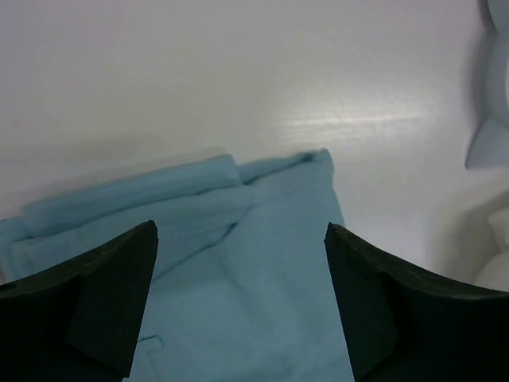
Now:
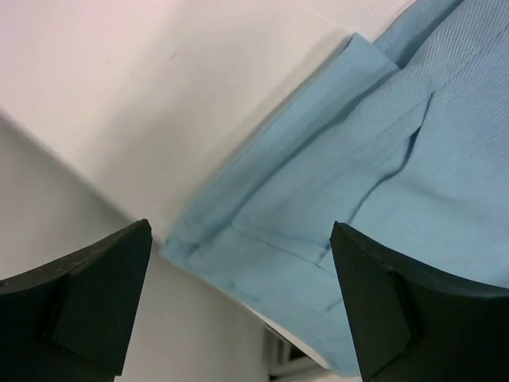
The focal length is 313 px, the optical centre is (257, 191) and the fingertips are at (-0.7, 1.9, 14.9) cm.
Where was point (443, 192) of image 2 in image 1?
[236, 276]
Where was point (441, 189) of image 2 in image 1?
[235, 273]
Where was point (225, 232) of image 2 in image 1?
[67, 234]
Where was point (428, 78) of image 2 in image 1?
[253, 196]
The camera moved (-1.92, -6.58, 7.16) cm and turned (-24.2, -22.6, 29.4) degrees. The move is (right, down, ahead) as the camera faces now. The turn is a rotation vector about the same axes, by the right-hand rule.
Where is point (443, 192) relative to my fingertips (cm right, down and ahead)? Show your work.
Match in image 1: (236, 276)
Lens distortion: small
With the camera's turn undone = (236, 276) rotated by (24.2, 22.6, -29.4) degrees = (371, 113)
Shift in y = 113 − 192 = -79 px
Pixels from centre = 113 − 191 = -78 px
Depth = (focal length × move down − pixels from centre × move ahead) ÷ shift = (313 × (-6.58) − (-78) × 7.16) ÷ (-79) = (-2059.54 − (-558.48)) ÷ (-79) = -1501.06 ÷ (-79) = 19.0 cm
Right of the camera = (x − centre x) × depth ÷ focal length = (443 − 257) × 19.0 ÷ 313 = 11.3 cm
Down from the camera = (y − centre y) × depth ÷ focal length = (192 − 191) × 19.0 ÷ 313 = 0.1 cm
From the fingertips = (right, down, depth) − fingertips = (11.3, 0.1, 19.0) − (-0.7, 1.9, 14.9) = (12.0, -1.8, 4.1) cm
Would closing now pinch that exact spot? no
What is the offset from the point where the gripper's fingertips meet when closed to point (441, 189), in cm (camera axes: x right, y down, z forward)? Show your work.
Match in image 1: (235, 273)
Lens distortion: small
With the camera's turn undone = (235, 273) rotated by (24.2, 22.6, -29.4) degrees = (369, 110)
Shift in y = 110 − 189 = -79 px
Pixels from centre = 110 − 191 = -81 px
Depth = (focal length × move down − pixels from centre × move ahead) ÷ shift = (313 × (-6.58) − (-81) × 7.16) ÷ (-79) = (-2059.54 − (-579.96)) ÷ (-79) = -1479.58 ÷ (-79) = 18.7 cm
Right of the camera = (x − centre x) × depth ÷ focal length = (441 − 257) × 18.7 ÷ 313 = 11.0 cm
Down from the camera = (y − centre y) × depth ÷ focal length = (189 − 191) × 18.7 ÷ 313 = -0.1 cm
From the fingertips = (right, down, depth) − fingertips = (11.0, -0.1, 18.7) − (-0.7, 1.9, 14.9) = (11.7, -2.0, 3.8) cm
Would closing now pinch that exact spot? no
